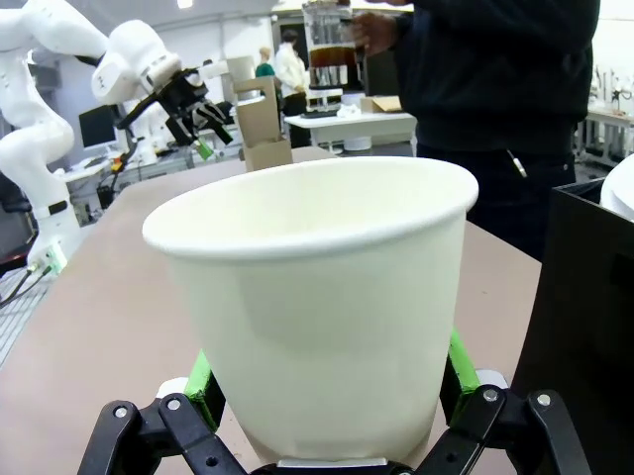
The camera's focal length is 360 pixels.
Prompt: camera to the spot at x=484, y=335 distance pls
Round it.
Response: 26 cm.

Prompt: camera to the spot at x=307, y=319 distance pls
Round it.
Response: 7 cm.

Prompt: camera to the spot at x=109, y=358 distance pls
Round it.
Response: 28 cm.

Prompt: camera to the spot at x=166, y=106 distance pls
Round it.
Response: 61 cm.

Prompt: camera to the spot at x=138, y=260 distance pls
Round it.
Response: 47 cm.

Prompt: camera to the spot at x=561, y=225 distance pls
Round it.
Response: 14 cm.

